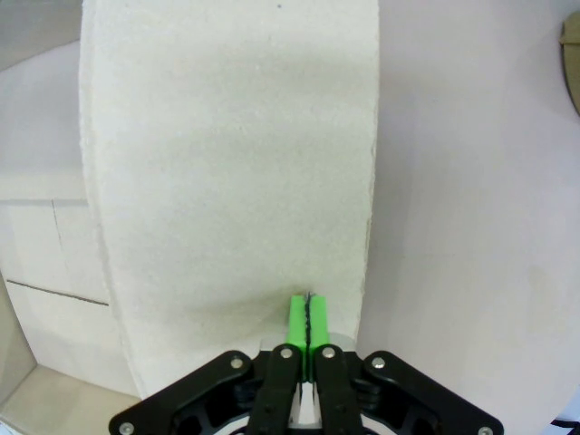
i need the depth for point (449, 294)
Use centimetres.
roughly 20.8 cm

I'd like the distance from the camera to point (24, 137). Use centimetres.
roughly 21.9 cm

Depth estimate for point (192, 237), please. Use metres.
roughly 0.141 m

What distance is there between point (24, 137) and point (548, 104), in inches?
roughly 16.2 in

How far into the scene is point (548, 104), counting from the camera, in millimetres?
roughly 157 mm

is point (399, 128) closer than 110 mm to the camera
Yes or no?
no

